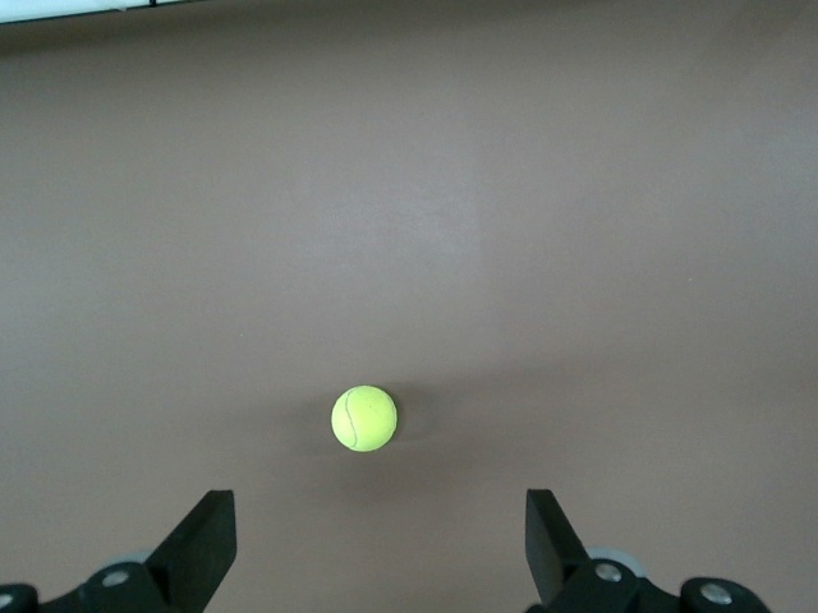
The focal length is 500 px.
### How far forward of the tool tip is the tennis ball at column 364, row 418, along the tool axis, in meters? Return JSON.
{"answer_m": 0.315}

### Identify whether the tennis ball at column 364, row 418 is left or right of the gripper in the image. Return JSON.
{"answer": "left"}

